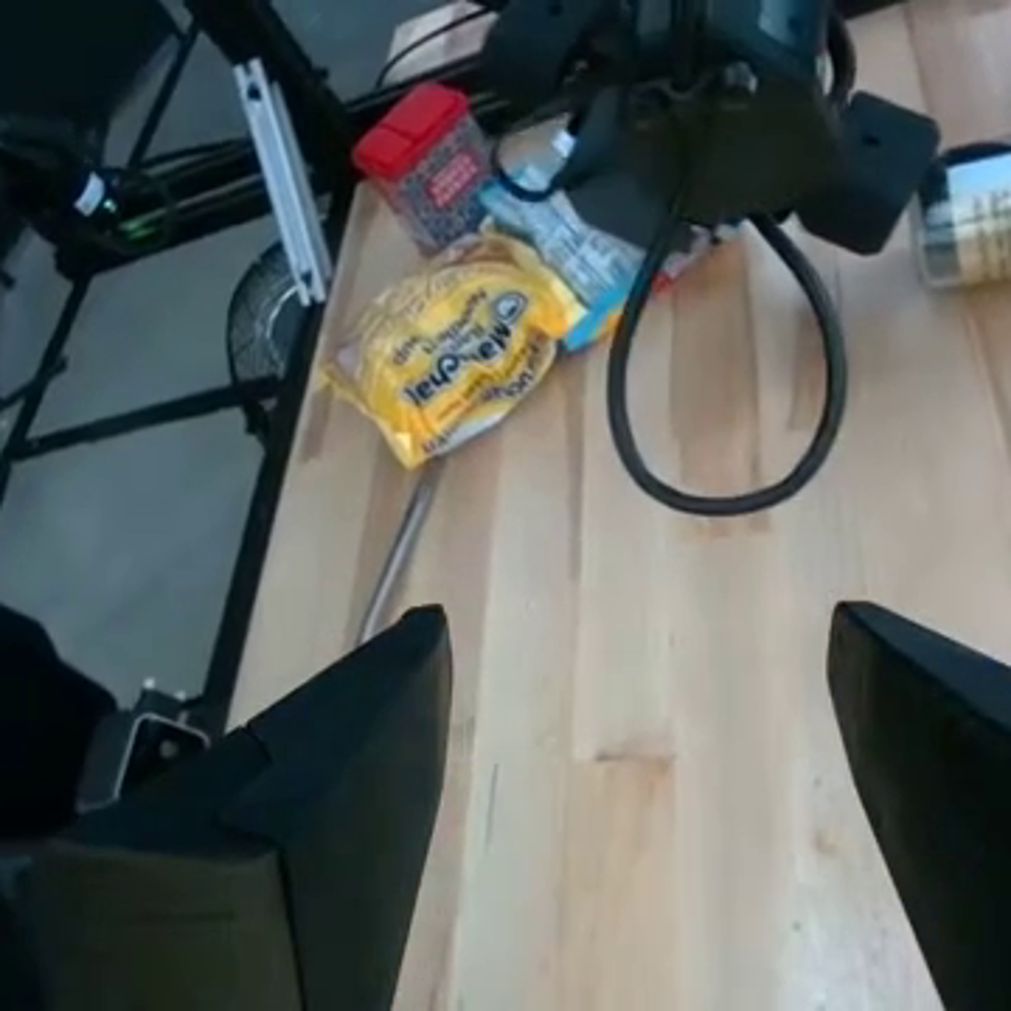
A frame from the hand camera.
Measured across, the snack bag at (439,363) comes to 11.5 centimetres.
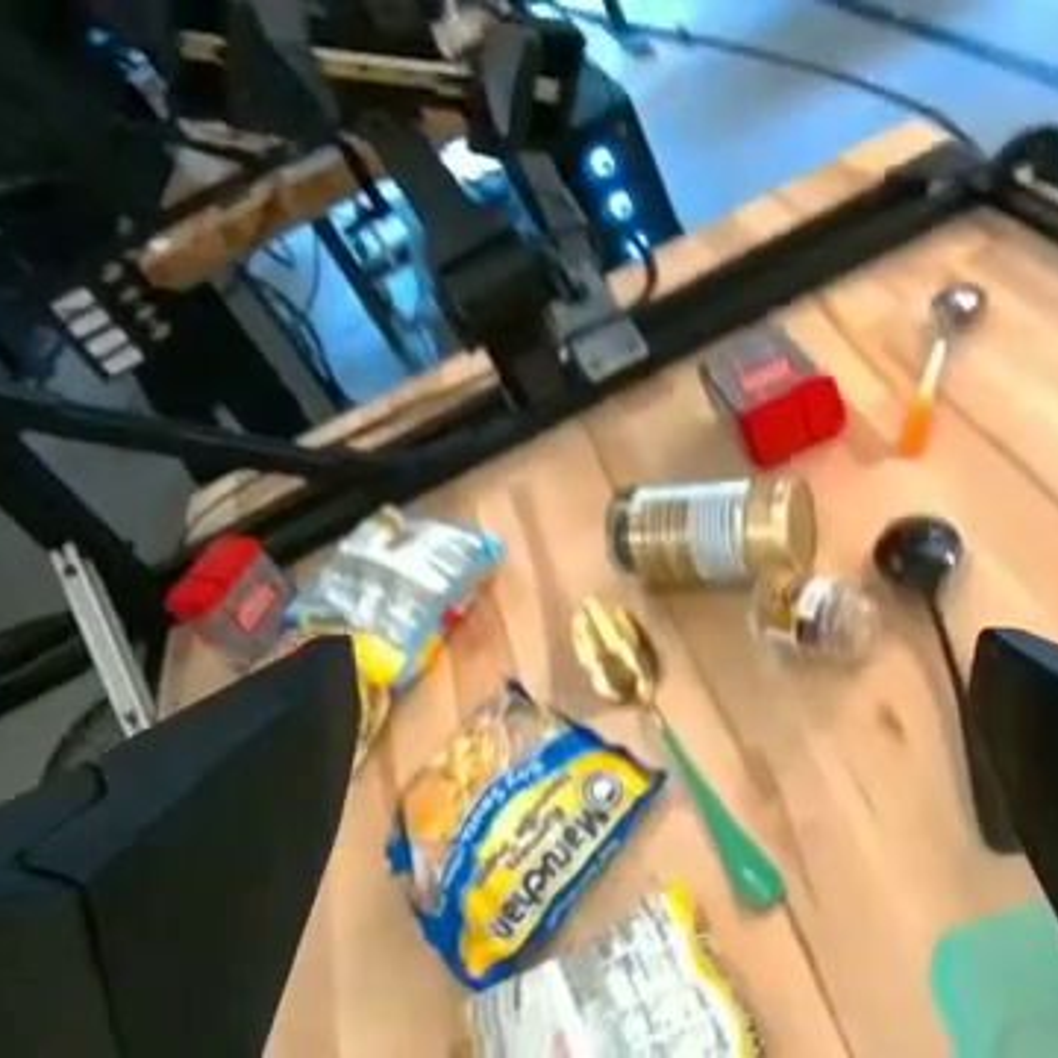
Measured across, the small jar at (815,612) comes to 4.2 centimetres.
